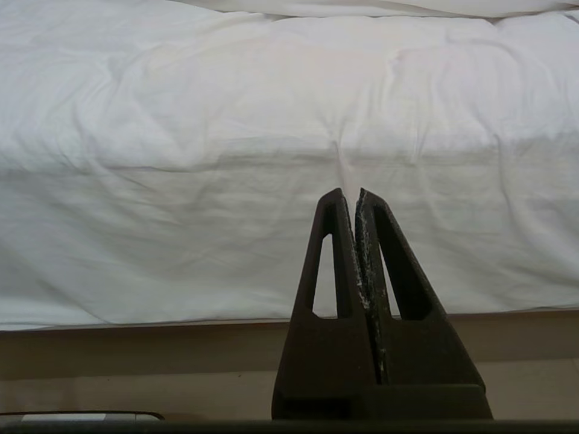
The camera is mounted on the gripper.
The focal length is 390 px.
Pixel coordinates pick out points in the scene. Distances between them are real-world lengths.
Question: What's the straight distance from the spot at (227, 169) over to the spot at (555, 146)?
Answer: roughly 30.7 cm

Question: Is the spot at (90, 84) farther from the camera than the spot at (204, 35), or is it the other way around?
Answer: the spot at (204, 35)

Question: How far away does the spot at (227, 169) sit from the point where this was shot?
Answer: roughly 37.6 cm

